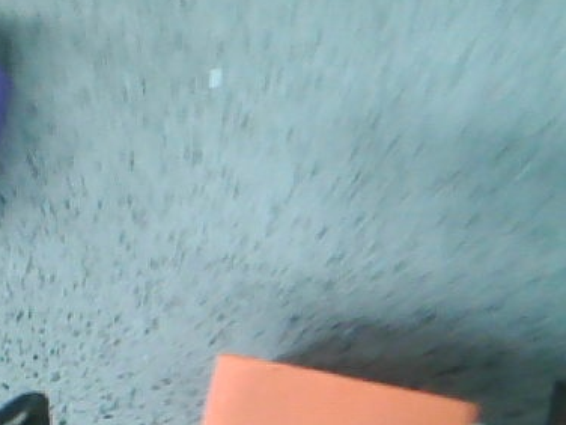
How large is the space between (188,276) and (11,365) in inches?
2.50

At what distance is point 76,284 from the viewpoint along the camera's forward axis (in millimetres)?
242

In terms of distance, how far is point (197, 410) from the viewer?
0.227 metres

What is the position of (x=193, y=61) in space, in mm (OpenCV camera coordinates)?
(-30, -51, 255)

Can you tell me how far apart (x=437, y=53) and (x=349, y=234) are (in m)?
0.066

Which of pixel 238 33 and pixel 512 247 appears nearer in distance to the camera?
pixel 512 247

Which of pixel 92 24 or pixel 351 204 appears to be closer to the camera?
pixel 351 204

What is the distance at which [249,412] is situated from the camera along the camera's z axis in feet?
0.535

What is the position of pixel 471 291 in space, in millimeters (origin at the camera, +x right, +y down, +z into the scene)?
(57, 24, 222)

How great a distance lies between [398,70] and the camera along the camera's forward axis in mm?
244

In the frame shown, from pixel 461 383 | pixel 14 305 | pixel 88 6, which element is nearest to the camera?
pixel 461 383

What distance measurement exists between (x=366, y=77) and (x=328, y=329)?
83 millimetres

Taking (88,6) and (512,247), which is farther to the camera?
(88,6)

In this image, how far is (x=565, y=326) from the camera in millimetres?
216

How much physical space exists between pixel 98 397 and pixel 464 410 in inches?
4.89

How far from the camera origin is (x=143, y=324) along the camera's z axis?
0.235 metres

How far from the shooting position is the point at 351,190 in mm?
236

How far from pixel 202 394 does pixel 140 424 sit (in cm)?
2.1

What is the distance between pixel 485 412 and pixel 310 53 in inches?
5.00

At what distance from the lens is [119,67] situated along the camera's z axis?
0.846 ft

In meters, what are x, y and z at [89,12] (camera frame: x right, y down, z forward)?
(-0.067, -0.069, 0.264)

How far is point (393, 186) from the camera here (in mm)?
234

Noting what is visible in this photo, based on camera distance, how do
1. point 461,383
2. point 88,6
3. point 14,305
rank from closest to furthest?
point 461,383, point 14,305, point 88,6
